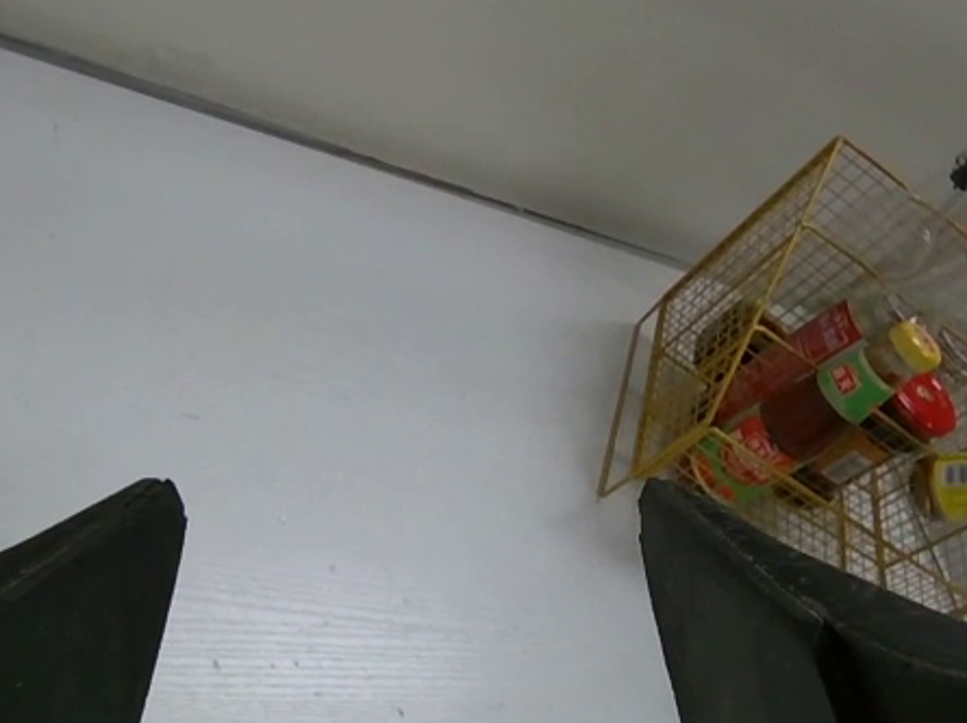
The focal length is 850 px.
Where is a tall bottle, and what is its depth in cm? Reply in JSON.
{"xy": [807, 413], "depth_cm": 55.6}
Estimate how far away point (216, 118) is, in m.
0.66
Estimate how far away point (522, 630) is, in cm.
54.3
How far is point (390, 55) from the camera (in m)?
0.66
